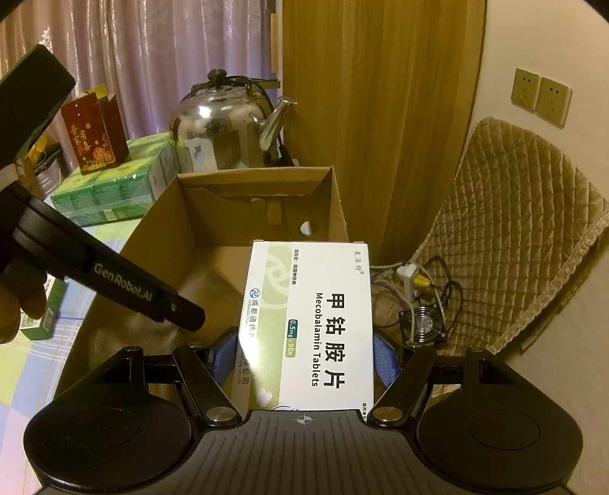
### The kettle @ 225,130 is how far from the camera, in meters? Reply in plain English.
The camera sees the kettle @ 225,130 at a depth of 0.463 meters.

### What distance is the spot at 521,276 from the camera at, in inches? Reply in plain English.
The estimated depth of the spot at 521,276 from the camera is 16.4 inches.

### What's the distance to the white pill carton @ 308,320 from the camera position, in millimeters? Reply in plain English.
The distance from the camera to the white pill carton @ 308,320 is 130 millimeters.

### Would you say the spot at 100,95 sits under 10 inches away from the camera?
No

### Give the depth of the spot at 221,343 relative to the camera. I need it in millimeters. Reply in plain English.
The distance between the lens and the spot at 221,343 is 114 millimeters.

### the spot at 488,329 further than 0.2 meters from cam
Yes

